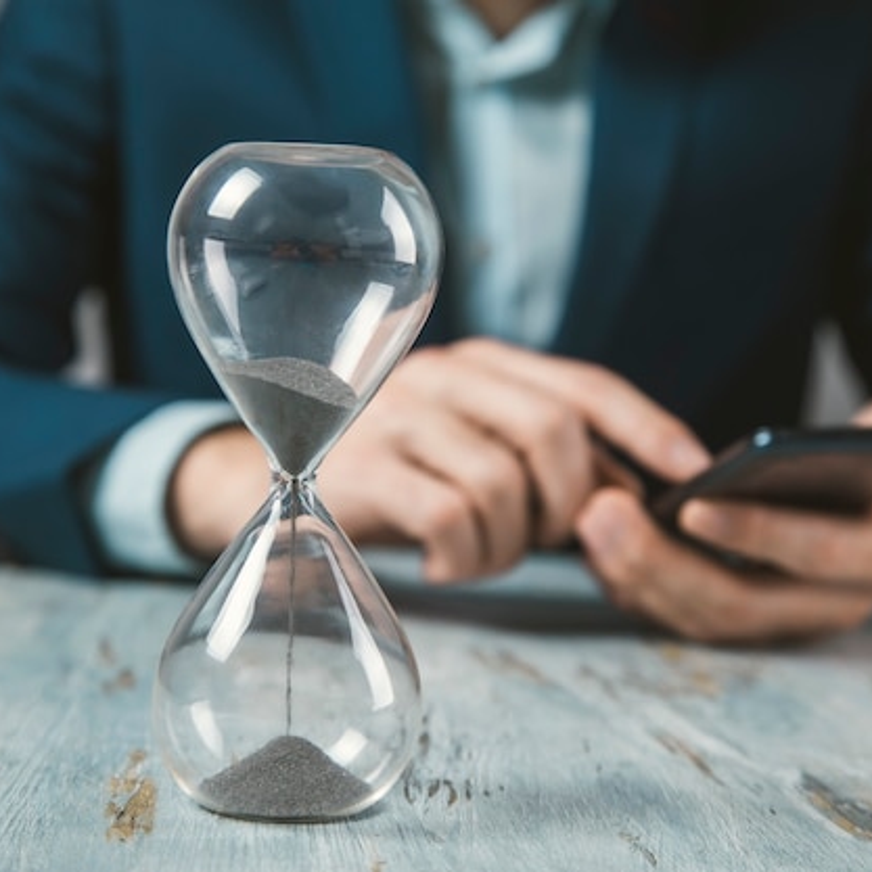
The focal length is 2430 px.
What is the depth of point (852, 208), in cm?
111.1
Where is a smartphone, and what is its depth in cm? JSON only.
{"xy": [824, 465], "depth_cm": 72.1}
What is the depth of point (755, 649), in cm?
77.4
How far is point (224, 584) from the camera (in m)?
0.581
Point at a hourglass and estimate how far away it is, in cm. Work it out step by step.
Location: (297, 381)
Edges: (279, 814), (310, 149)
Size in the image = √((310 - 279)² + (814 - 149)²) = 666 px
Real size ≈ 15.7 cm
Distance from the camera = focal length · real size / size in the image = 2430 · 15.7 / 666 = 57.3 cm
